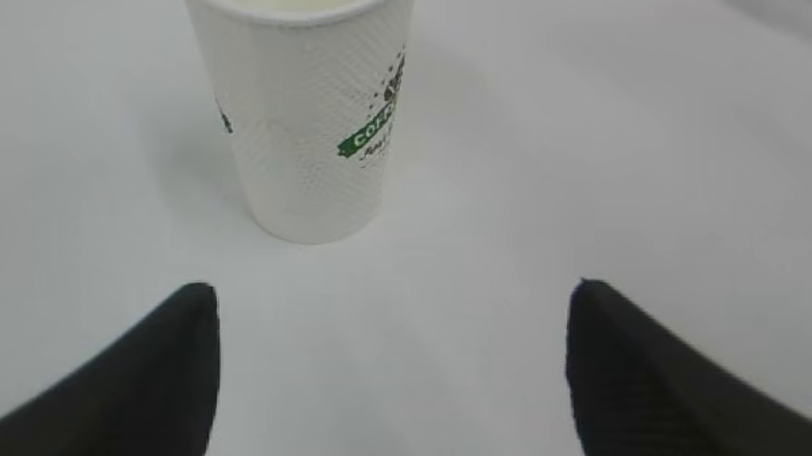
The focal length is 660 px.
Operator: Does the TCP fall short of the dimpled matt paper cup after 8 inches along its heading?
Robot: No.
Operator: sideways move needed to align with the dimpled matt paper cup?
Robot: 1.0 inches to the left.
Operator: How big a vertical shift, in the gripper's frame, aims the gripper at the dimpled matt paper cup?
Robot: 1.4 inches up.
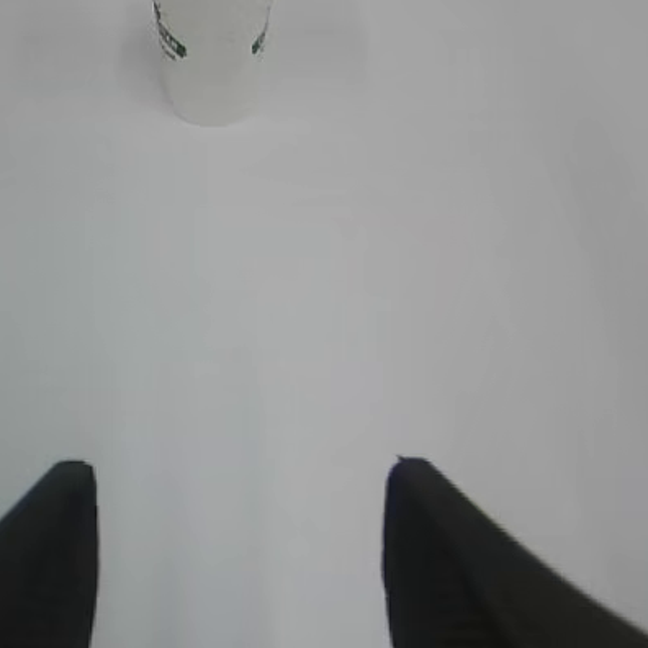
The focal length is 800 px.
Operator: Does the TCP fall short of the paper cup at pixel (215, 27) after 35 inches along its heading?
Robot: No.
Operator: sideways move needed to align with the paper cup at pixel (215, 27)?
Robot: 0.4 inches to the left.
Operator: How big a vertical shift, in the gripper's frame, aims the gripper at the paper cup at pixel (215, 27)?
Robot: 2.4 inches up.
